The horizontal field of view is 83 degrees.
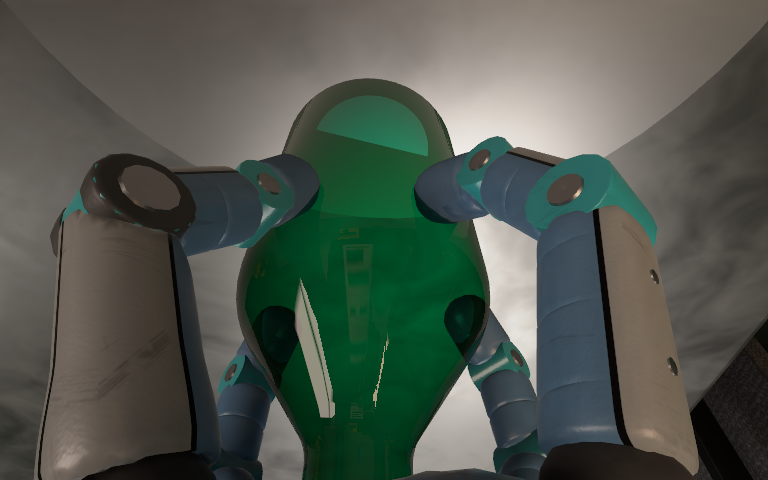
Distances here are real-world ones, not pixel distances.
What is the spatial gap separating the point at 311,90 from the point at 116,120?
0.14m

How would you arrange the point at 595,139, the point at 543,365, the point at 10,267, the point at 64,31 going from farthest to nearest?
1. the point at 10,267
2. the point at 595,139
3. the point at 64,31
4. the point at 543,365

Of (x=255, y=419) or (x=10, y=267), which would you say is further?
(x=10, y=267)

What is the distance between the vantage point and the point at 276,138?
186 mm

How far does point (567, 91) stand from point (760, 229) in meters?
0.22

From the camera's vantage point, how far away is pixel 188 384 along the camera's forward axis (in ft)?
0.16

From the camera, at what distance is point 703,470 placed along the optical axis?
1.39 m

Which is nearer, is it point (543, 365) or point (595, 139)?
point (543, 365)

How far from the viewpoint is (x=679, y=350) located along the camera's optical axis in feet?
1.23

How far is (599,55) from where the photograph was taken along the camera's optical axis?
16.5 cm

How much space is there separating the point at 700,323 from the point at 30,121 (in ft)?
1.57

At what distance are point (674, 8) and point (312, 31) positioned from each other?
129 millimetres

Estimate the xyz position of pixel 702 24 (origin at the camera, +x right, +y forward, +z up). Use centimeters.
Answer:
(11.5, 15.8, 7.8)

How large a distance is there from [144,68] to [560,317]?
176 millimetres

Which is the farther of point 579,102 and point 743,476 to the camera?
point 743,476

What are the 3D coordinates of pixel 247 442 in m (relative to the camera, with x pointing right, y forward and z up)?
(-0.036, 0.115, -0.053)

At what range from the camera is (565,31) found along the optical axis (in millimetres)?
159

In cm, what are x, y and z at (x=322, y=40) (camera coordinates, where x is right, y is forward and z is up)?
(-2.3, 16.1, 7.3)

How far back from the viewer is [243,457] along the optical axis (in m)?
0.11

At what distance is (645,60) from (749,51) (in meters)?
0.10

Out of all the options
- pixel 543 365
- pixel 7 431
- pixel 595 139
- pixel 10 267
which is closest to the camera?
pixel 543 365

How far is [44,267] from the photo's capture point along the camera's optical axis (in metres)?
0.31

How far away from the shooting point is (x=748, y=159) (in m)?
0.26
